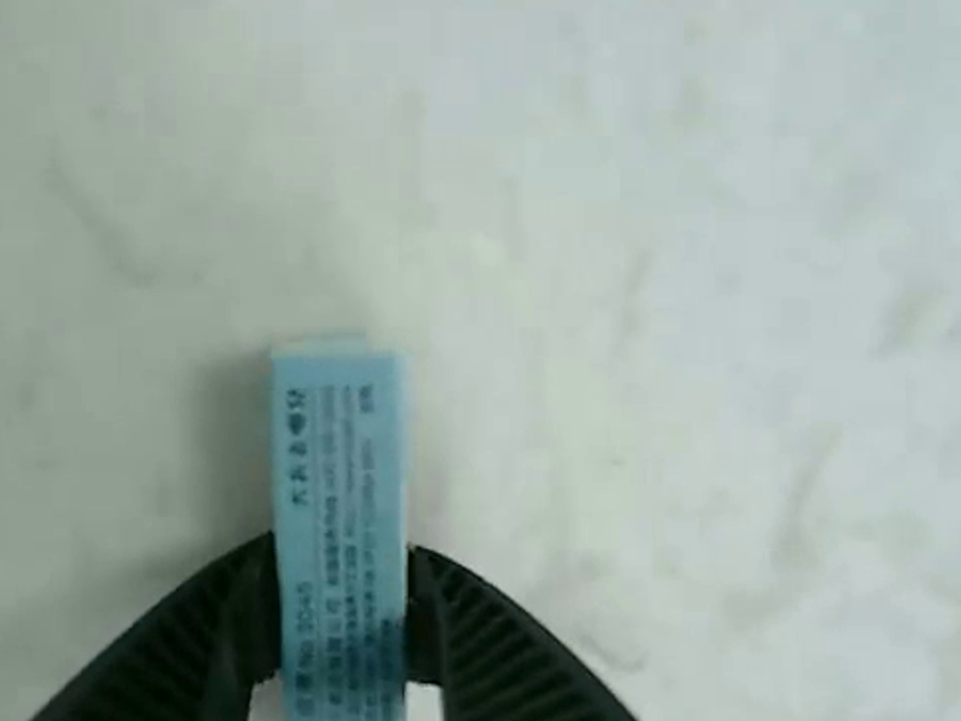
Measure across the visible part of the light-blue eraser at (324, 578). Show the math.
Real size ≈ 1.7 cm
Opposite edges: (278, 579), (405, 577)
Size in the image = √((405 − 278)² + (579 − 577)²) = 127 px
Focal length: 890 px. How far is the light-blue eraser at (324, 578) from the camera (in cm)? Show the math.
Distance = focal length × real size ÷ size in the image = 890 × 1.7 ÷ 127 = 11.9 cm
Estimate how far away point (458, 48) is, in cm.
12.8
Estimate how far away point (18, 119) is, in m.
0.127
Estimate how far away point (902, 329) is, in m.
0.136
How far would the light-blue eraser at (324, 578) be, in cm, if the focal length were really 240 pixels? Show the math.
Distance = focal length × real size ÷ size in the image = 240 × 1.7 ÷ 127 = 3.2 cm
